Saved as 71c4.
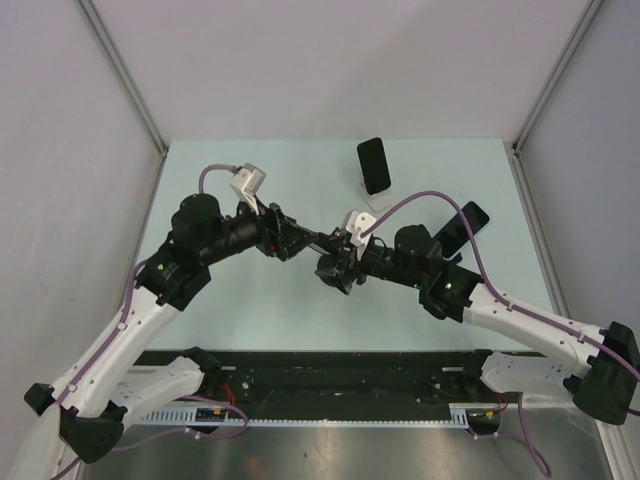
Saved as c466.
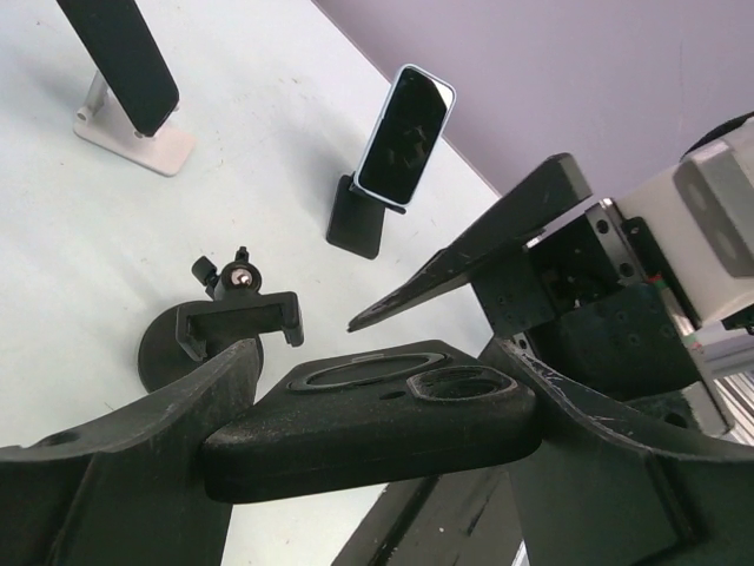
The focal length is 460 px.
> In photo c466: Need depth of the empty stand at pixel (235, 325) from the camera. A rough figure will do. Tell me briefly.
Approximately 29 centimetres.
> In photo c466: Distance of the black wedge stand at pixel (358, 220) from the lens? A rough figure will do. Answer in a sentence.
It's 60 centimetres away.
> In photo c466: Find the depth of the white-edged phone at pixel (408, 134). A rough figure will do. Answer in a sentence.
Its depth is about 53 centimetres.
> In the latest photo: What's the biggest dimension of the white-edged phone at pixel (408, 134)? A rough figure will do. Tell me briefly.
Maybe 15 centimetres.
